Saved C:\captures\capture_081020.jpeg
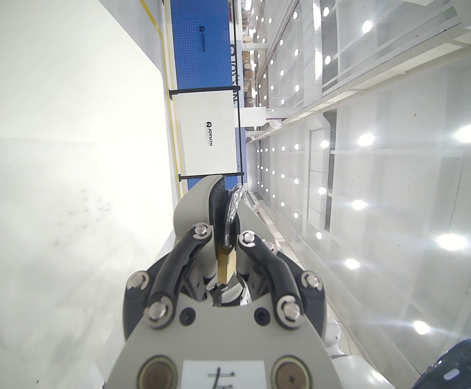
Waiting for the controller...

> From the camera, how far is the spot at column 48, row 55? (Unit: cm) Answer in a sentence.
The camera is separated from the spot at column 48, row 55 by 19 cm.
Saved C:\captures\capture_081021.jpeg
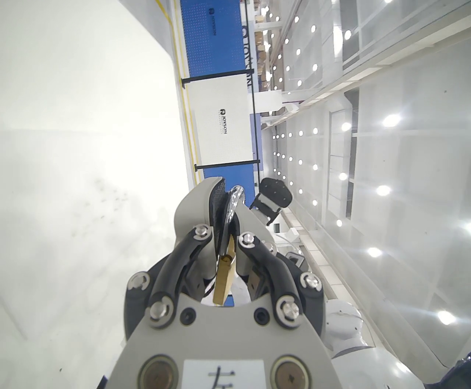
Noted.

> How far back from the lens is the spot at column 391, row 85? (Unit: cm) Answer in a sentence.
The photo places the spot at column 391, row 85 at a depth of 555 cm.
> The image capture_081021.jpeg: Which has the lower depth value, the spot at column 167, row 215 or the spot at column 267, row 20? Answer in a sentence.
Comparing the spot at column 167, row 215 and the spot at column 267, row 20, the smaller distance from the camera belongs to the spot at column 167, row 215.
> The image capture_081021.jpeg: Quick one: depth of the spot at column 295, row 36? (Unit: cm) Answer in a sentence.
The spot at column 295, row 36 is at a depth of 854 cm.
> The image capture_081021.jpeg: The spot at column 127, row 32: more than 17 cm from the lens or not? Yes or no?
yes
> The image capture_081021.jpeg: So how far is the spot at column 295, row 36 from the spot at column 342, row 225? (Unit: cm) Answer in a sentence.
The straight-line distance between the spot at column 295, row 36 and the spot at column 342, row 225 is 978 cm.
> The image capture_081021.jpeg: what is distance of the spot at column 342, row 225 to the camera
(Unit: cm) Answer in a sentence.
The spot at column 342, row 225 sits 833 cm from the camera.
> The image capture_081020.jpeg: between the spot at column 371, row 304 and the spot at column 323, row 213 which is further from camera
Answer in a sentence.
Out of the spot at column 371, row 304 and the spot at column 323, row 213, the one further from the camera is the spot at column 323, row 213.
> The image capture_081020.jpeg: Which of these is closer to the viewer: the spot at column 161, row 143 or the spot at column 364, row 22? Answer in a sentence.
Comparing the spot at column 161, row 143 with the spot at column 364, row 22, the nearer to the camera is the spot at column 161, row 143.
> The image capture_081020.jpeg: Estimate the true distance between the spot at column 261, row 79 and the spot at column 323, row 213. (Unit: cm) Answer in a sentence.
The spot at column 323, row 213 lies at a distance from the spot at column 261, row 79 of about 849 cm.
